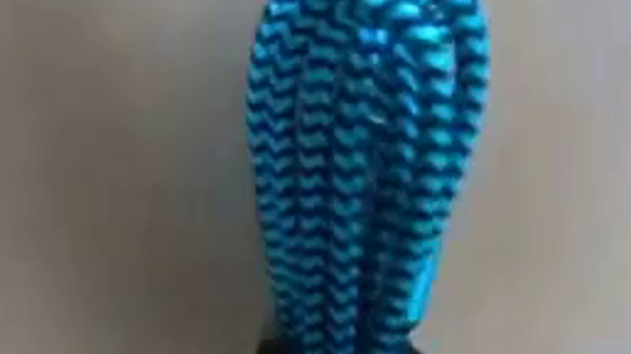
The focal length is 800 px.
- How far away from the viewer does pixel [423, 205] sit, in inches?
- Roughly 3.3in from the viewpoint.
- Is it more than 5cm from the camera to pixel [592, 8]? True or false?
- True.
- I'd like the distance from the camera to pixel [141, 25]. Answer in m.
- Approximately 0.085m.
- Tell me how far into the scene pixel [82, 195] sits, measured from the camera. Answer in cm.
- The camera is 8.8cm from pixel [82, 195].
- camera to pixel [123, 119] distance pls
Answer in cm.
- Roughly 8.7cm.
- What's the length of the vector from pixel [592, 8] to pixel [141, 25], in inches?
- The distance is about 2.1in.
